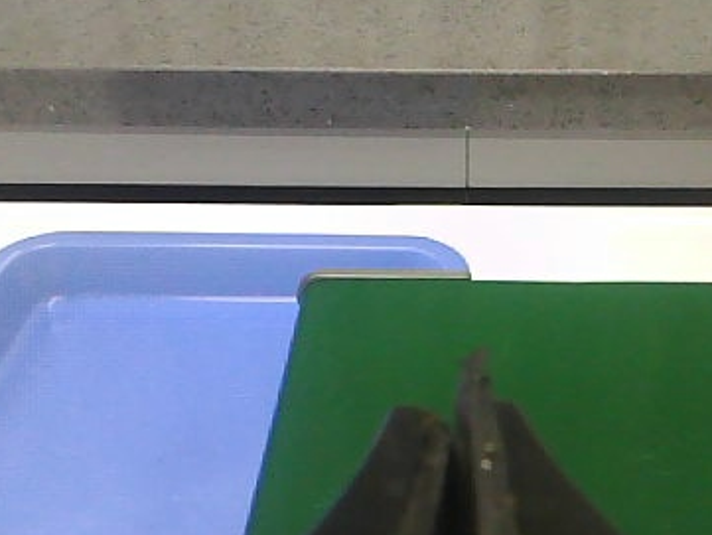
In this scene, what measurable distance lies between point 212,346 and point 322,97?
16.8 centimetres

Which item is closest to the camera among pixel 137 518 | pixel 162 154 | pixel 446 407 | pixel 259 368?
pixel 446 407

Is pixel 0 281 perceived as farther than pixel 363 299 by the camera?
Yes

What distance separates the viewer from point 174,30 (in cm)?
62.9

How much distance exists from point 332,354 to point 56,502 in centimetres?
13.9

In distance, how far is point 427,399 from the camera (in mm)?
382

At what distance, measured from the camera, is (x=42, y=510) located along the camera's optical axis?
1.428ft

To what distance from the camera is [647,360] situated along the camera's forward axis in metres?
0.390

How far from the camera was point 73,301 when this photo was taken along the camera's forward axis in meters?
0.554

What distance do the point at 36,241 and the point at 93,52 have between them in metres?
0.129

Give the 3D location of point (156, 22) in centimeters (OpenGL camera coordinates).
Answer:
(-12.8, 15.8, -63.9)

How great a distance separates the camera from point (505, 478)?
93 mm

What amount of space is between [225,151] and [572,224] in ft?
0.728

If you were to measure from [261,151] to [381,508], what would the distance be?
0.534 metres

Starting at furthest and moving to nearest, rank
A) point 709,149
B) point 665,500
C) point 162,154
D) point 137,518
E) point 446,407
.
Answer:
point 162,154, point 709,149, point 137,518, point 446,407, point 665,500

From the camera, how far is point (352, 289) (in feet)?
1.442

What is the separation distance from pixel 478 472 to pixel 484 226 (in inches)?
19.93

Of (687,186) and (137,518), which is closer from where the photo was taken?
(137,518)

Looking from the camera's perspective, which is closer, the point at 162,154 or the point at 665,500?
the point at 665,500

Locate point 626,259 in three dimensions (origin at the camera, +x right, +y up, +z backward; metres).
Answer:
(0.159, 0.005, -0.557)

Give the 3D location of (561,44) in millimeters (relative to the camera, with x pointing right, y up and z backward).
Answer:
(127, 139, -590)

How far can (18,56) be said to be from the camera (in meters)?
0.604

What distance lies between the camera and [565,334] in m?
0.406
